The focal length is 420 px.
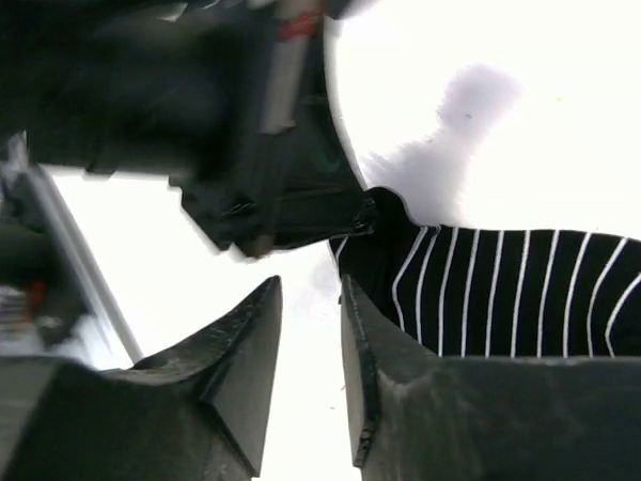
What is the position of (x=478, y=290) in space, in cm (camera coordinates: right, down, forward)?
(7.8, 2.5, 20.8)

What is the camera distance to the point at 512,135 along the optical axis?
0.209m

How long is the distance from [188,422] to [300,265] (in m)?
0.213

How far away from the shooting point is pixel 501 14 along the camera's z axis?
0.217 meters

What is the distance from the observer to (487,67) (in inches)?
8.58

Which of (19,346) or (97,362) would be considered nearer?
(97,362)

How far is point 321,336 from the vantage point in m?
0.253

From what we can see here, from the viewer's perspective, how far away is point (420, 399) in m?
0.039

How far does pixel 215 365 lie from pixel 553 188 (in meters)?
0.184

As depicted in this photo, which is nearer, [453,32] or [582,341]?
[582,341]

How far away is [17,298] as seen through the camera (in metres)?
0.424

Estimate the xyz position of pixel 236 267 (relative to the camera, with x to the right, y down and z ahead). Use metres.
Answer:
(-0.058, 0.019, 0.293)

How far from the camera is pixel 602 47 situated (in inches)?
7.55

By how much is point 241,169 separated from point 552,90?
0.161m

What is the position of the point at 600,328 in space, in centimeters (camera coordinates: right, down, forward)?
(12.2, 3.8, 17.9)

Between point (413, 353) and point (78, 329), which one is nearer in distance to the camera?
point (413, 353)

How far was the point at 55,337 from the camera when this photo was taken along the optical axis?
1.281 ft

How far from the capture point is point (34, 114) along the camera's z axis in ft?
0.352

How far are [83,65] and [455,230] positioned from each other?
176 millimetres

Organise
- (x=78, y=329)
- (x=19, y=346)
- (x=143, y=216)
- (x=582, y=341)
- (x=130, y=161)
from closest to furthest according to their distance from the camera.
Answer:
(x=130, y=161) < (x=582, y=341) < (x=143, y=216) < (x=78, y=329) < (x=19, y=346)

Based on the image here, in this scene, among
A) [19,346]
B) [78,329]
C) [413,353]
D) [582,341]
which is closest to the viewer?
[413,353]

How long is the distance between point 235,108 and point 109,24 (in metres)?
0.041

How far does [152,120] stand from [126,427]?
3.98 inches
